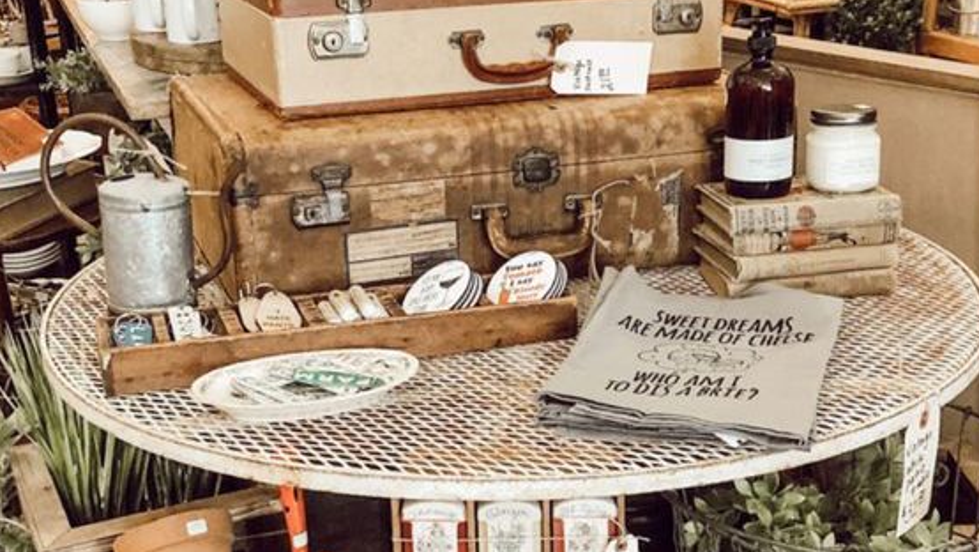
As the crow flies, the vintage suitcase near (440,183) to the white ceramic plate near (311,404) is 0.34m.
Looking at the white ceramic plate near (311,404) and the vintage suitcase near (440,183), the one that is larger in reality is the vintage suitcase.
